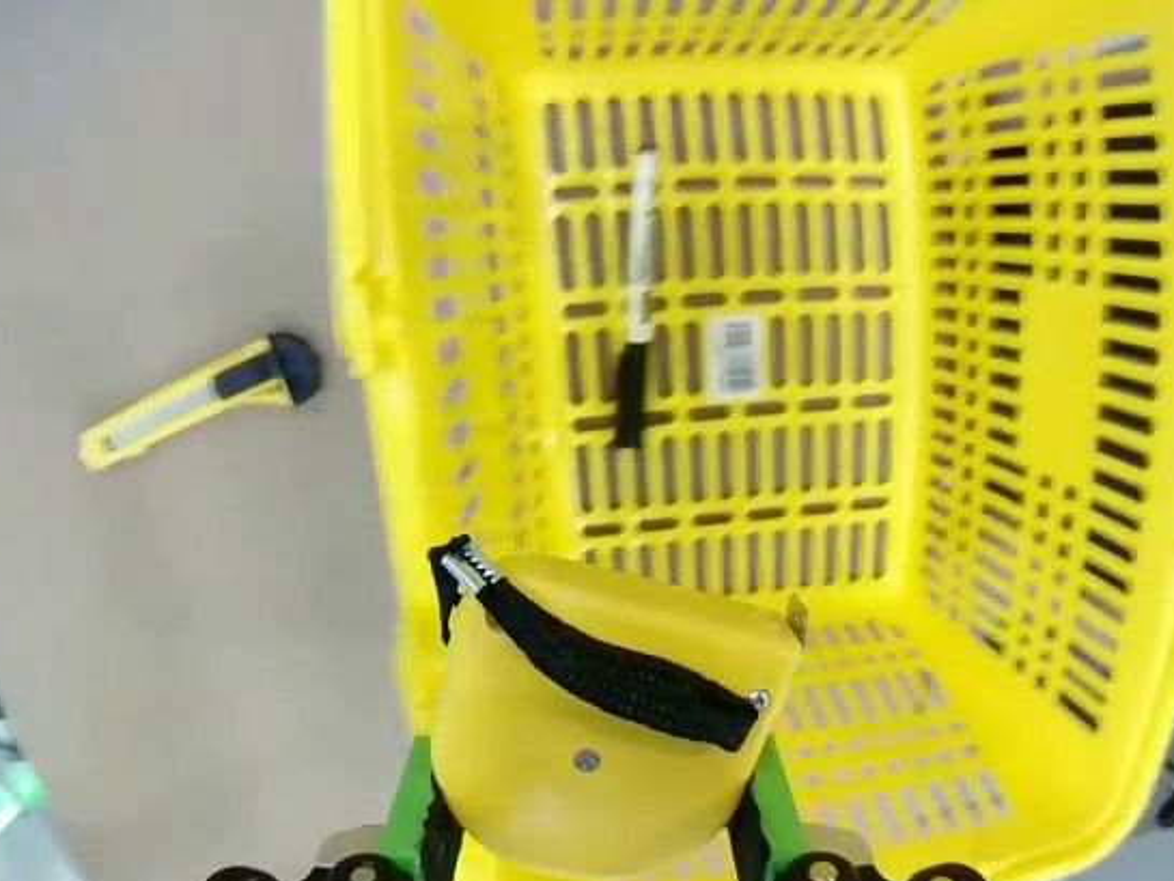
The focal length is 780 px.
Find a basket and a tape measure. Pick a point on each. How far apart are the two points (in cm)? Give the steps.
Basket: pixel (354, 324), depth: about 16.6 cm
Tape measure: pixel (597, 744), depth: about 11.7 cm
Gap across the image: about 9.6 cm
Depth gap = 16.6 - 11.7 = 4.9 cm
Total distance = sqrt(gap across the image^2 + depth gap^2) = sqrt(9.6^2 + 4.9^2) = 10.8 cm
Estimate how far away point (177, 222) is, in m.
0.33
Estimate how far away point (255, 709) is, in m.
0.42
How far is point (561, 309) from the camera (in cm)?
34.8
